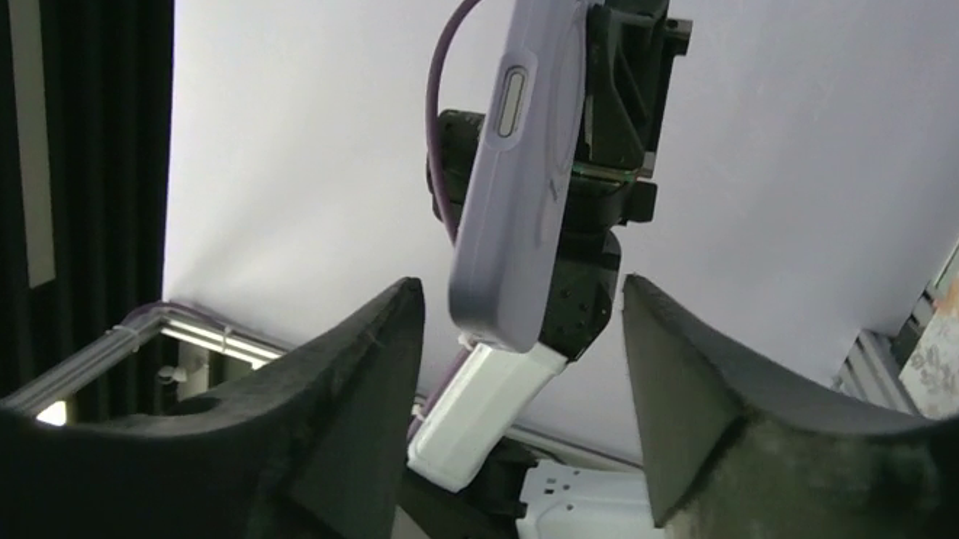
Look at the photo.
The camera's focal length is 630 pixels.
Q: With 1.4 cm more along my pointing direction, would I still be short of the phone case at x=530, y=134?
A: yes
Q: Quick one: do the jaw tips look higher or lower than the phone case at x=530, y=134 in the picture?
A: lower
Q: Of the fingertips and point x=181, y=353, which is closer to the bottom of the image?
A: point x=181, y=353
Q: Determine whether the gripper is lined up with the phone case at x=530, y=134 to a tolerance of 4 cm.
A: yes
